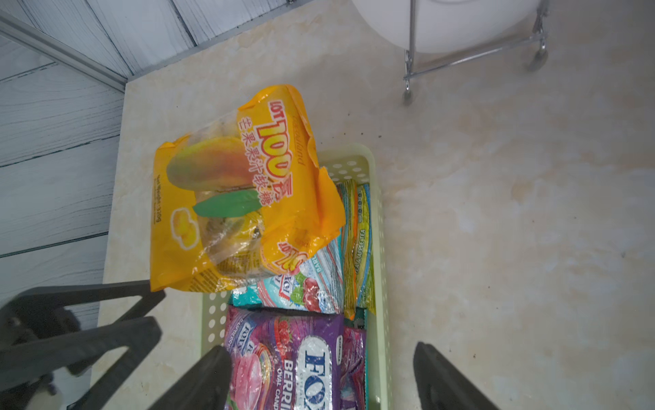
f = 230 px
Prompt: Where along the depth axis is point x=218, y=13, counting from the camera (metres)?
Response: 0.43 m

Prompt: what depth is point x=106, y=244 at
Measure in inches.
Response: 22 in

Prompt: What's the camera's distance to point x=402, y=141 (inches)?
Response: 11 in

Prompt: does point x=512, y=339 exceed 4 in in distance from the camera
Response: Yes

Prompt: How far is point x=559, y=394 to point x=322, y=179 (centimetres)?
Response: 26 cm

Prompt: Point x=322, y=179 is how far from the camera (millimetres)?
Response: 174 mm

